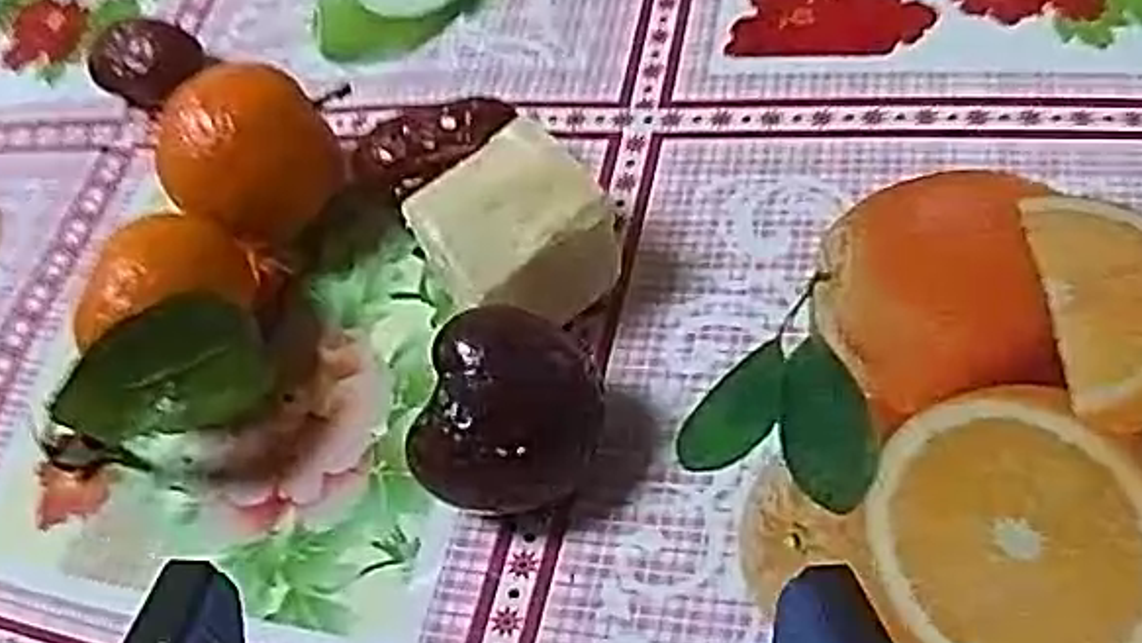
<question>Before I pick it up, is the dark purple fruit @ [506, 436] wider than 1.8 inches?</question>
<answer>no</answer>
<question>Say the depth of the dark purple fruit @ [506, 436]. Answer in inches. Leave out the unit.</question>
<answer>6.7</answer>
